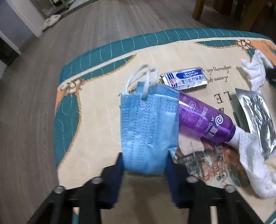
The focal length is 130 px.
If I'm looking through this camera, how far away is the surface at (111, 195)? Reply in plain English.
The depth of the surface at (111, 195) is 0.064 metres.

Tell me which of the surface at (67, 84) and the blue face mask at (148, 128) sits nearer to the lens. Reply in plain English.
Between the surface at (67, 84) and the blue face mask at (148, 128), the one that comes first in depth is the blue face mask at (148, 128).

Is the gap between the camera and the patterned cushion at (94, 54) smaller than 0.097 metres?
no

